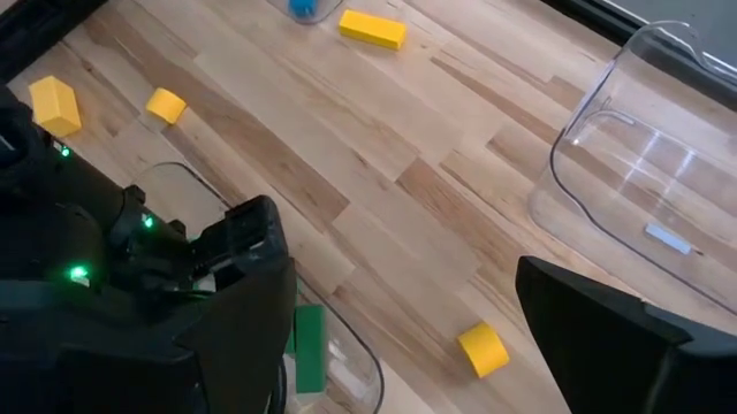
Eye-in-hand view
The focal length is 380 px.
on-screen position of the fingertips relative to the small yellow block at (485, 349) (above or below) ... above
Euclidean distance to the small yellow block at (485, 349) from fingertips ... 0.242 m
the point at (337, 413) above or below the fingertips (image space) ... below
